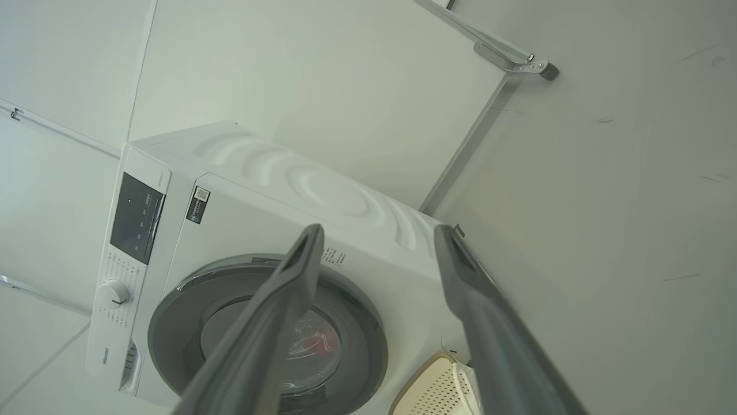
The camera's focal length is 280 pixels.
- What is the range offset of pixel x=421, y=197 behind pixel x=374, y=279? No need to be exact.
- 61cm.
- Estimate the depth separation of pixel x=110, y=106 relative to pixel x=588, y=76. No need to be exact.
- 15cm.
- Depth reading at pixel x=456, y=353? No need to be exact.
- 66cm.
- What's the depth to pixel x=265, y=35? No need to be exact.
- 87cm.
- Measure pixel x=588, y=76 to pixel x=374, y=279, straight line. No need to be exact.
- 80cm.
